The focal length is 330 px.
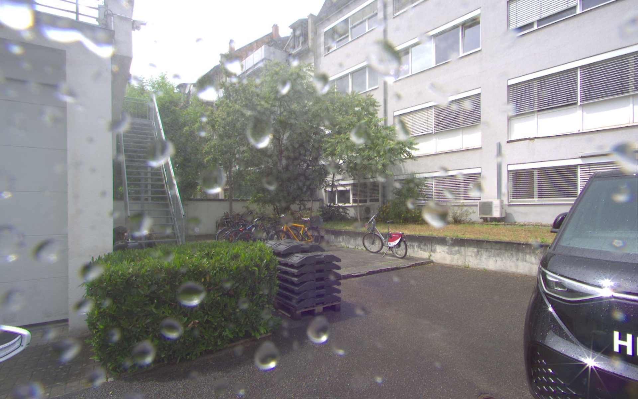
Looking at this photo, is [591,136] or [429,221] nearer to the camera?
[591,136]

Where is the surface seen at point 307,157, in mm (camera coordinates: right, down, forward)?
(-475, -1906, 13377)

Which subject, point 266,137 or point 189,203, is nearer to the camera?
point 266,137

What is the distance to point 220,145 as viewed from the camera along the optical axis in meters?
11.4

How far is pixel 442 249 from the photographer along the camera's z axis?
8421mm

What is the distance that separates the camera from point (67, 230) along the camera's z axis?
4.91m

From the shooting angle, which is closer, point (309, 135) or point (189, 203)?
point (309, 135)

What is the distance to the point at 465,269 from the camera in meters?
7.73

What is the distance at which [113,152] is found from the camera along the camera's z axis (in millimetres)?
4616

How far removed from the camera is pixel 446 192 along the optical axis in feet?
49.6

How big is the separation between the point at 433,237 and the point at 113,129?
289 inches

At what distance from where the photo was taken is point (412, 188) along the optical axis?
13197mm

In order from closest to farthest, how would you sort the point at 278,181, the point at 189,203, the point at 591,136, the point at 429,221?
the point at 591,136
the point at 429,221
the point at 278,181
the point at 189,203

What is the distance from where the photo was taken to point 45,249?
15.7 feet

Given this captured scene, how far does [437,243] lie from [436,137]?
7.63 meters

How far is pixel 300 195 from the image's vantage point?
46.4ft

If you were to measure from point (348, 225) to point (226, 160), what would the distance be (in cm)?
514

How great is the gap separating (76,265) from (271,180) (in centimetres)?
1183

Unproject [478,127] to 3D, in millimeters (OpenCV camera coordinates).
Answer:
(6482, -3047, 13261)

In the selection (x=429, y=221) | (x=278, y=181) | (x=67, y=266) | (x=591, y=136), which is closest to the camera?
(x=67, y=266)

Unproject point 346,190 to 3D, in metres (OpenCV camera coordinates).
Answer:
(1.59, -0.87, 18.87)

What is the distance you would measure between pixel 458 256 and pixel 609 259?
620cm

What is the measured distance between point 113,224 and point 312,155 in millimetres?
9658
